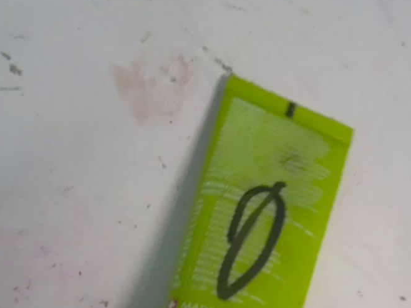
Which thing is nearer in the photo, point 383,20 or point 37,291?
point 37,291

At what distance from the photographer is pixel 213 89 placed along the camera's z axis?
150 mm

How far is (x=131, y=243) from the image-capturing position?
116mm

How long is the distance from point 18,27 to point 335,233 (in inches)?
4.63

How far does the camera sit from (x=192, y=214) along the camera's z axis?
0.398ft

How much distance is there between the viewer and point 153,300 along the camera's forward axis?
111mm

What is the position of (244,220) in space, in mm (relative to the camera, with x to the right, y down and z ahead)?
(11, 18, 120)

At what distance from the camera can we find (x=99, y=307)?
0.105 meters

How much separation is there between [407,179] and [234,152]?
6.8cm

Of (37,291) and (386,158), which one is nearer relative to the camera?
(37,291)

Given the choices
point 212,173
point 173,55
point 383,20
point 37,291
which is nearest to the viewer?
point 37,291

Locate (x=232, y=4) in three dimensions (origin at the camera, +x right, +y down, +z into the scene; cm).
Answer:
(0.8, -4.8, 17.1)

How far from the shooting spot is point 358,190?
0.149 metres

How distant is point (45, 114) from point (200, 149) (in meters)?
0.048

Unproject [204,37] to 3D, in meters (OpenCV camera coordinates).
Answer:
(-0.001, -0.036, 0.160)

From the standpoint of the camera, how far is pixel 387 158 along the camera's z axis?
159 mm

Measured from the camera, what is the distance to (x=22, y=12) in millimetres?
142

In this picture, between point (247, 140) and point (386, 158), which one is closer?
point (247, 140)

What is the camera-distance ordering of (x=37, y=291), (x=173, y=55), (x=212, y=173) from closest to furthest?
(x=37, y=291), (x=212, y=173), (x=173, y=55)

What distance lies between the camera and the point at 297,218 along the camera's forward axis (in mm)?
126

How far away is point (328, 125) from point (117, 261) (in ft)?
0.266

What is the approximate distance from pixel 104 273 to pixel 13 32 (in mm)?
78
